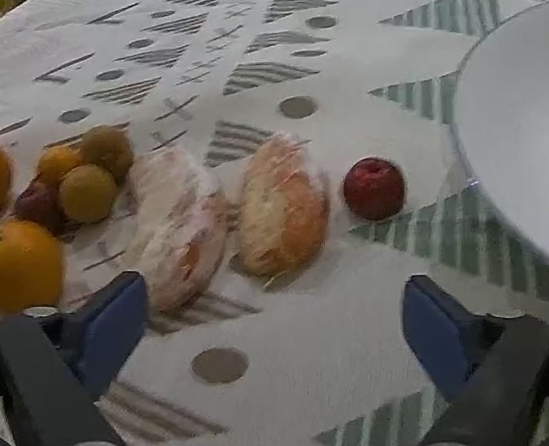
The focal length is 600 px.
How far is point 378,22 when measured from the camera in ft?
1.13

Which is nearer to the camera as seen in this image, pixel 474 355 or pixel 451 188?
pixel 474 355

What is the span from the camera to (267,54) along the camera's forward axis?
32.9 cm

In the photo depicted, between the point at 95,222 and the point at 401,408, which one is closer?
the point at 401,408

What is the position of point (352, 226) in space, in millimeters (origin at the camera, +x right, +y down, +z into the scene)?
(30, 2, 233)

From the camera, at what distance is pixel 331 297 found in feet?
0.69

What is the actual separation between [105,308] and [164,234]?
11.5cm

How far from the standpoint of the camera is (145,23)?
417 mm

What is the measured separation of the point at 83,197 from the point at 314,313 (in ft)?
0.38

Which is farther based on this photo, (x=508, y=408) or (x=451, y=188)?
(x=451, y=188)

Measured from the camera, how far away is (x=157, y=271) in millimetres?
217

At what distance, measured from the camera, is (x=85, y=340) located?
101 millimetres

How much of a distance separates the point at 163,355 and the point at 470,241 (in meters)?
0.12

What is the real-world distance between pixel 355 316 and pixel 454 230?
0.05 meters

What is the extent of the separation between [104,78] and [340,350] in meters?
0.24

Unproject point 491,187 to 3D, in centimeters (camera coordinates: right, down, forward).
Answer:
(6.9, -1.0, 18.4)

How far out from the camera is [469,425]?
0.217ft

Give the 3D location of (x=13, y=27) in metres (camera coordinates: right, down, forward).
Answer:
(-0.237, -0.171, 0.487)

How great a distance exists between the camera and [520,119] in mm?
229

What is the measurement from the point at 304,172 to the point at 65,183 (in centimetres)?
10.8

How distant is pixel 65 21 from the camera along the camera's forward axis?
463mm

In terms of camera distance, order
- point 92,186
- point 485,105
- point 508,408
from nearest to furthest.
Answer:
point 508,408 → point 485,105 → point 92,186

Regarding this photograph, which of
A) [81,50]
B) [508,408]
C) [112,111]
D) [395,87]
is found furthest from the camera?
[81,50]
